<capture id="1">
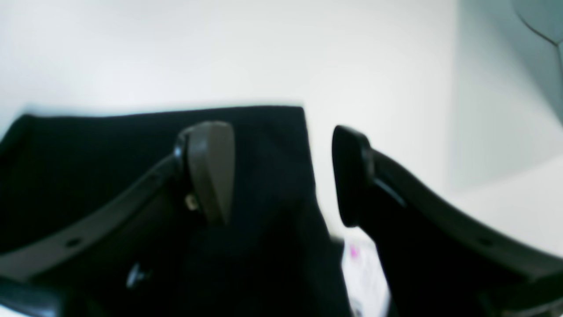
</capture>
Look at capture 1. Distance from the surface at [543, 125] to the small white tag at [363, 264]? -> approx 21.3cm
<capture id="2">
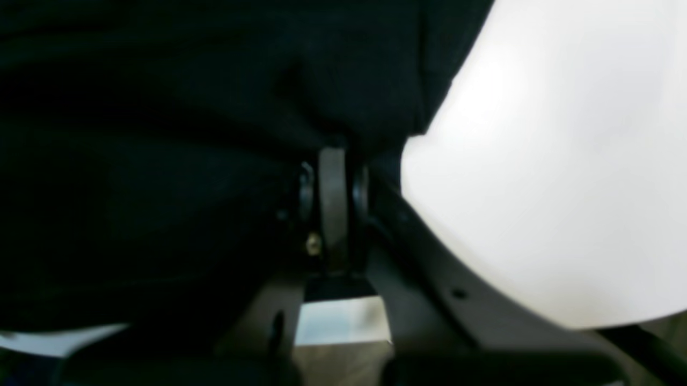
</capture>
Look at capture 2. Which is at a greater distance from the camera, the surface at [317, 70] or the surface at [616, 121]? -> That's the surface at [616, 121].
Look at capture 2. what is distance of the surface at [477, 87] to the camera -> 12.2cm.
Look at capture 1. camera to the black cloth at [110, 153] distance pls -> Roughly 16.4cm.
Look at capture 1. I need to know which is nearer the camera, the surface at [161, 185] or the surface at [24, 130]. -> It's the surface at [161, 185].
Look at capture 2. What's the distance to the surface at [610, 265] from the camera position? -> It's 14.8cm away.
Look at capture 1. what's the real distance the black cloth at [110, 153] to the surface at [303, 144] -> Somewhere around 13.9cm.
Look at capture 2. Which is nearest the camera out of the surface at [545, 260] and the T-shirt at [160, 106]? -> Pretty sure it's the T-shirt at [160, 106].
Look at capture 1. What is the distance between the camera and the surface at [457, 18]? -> Its depth is about 23.4cm.
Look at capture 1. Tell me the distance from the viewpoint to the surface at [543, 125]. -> Its depth is about 21.6cm.
